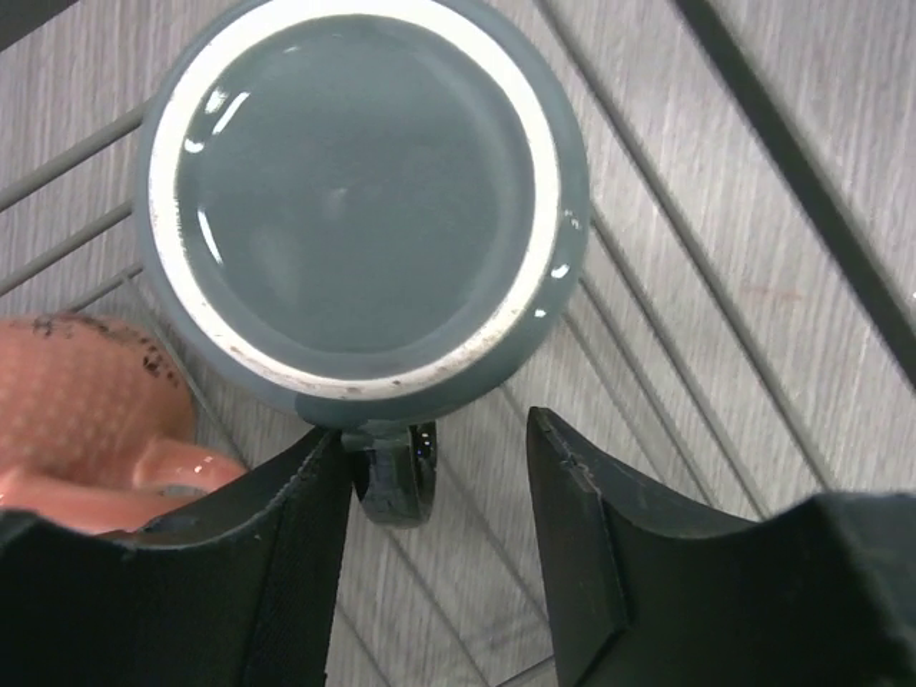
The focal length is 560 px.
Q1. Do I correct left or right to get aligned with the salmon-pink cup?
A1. left

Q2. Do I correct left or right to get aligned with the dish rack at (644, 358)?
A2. right

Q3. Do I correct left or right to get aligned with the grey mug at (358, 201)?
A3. left

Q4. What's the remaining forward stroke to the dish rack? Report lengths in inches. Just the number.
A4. 1.9

